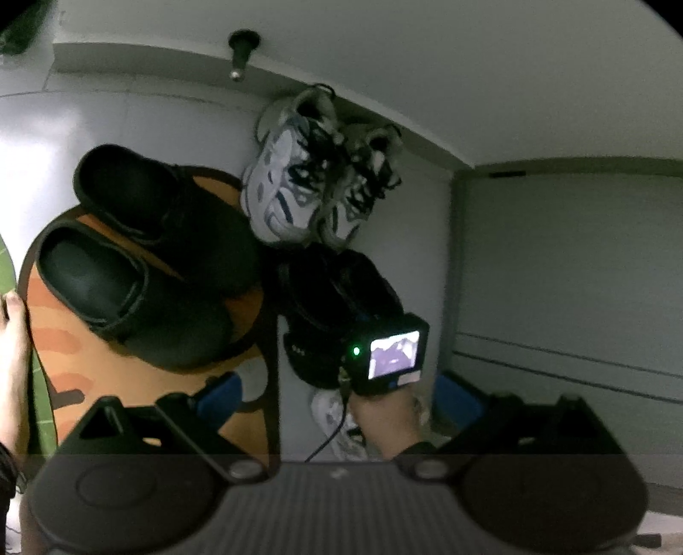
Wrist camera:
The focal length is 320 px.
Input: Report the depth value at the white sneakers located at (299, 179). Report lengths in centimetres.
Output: The distance between the lens and the white sneakers located at (299, 179) is 37.6 centimetres.
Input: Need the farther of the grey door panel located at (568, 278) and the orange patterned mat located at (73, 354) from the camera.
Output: Checking the grey door panel located at (568, 278) against the orange patterned mat located at (73, 354), the farther from the camera turns out to be the grey door panel.
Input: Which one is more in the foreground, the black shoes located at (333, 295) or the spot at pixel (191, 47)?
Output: Between the spot at pixel (191, 47) and the black shoes located at (333, 295), the nearer to the camera turns out to be the spot at pixel (191, 47).
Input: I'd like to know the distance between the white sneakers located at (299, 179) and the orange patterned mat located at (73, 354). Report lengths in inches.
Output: Straight-line distance, the white sneakers located at (299, 179) to the orange patterned mat located at (73, 354): 14.7 inches.
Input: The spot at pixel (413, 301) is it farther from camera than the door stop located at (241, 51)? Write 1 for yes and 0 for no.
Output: 1
